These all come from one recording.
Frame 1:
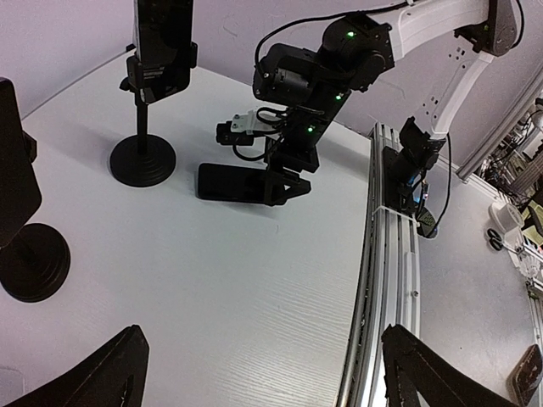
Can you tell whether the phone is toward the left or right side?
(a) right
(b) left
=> (b) left
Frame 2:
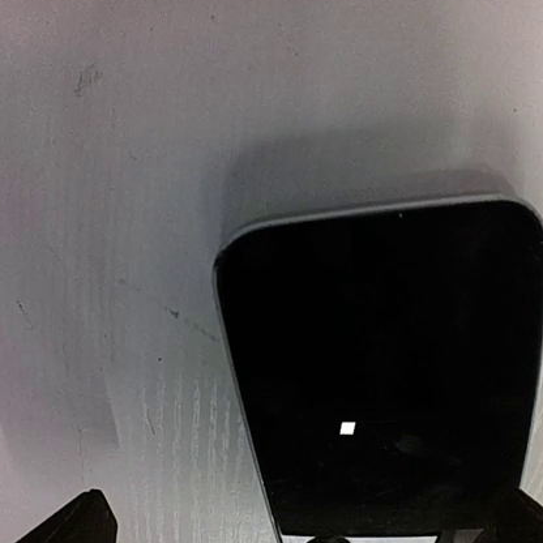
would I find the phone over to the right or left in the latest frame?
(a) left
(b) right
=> (b) right
